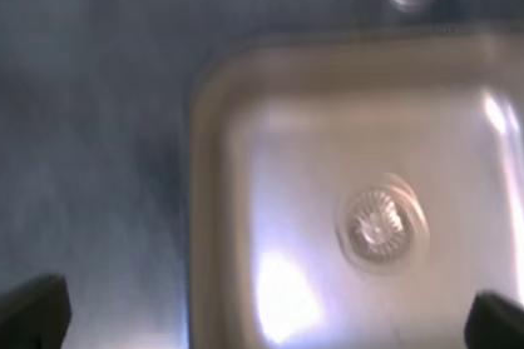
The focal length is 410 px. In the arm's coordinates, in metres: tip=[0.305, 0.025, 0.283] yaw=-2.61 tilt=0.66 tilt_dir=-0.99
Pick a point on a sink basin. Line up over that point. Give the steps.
Sink basin: at (421, 171)
Going straight down, the gripper lands at: (281, 249)
Gap right in the picture ≈ 0.129 m
Gap up in the picture ≈ 0.075 m
Picture right, in the arm's axes = (cos(yaw), sin(yaw)) = (cos(-2.61), sin(-2.61)) = (-0.862, -0.507)
Picture up, in the arm's axes = (-sin(yaw), cos(yaw)) = (0.507, -0.862)
Move = gap right × picture right + gap up × picture up = 0.129 × (-0.862, -0.507) + 0.075 × (0.507, -0.862) = (-0.073, -0.130) m
Goal = tip + move = (0.305, 0.025) + (-0.073, -0.130) = (0.232, -0.105) m
Distance to move = √((-0.073)² + (-0.130)²) = 0.149 m
Already lined up (within 0.02 m)? 0.149 ≥ 0.02, so no
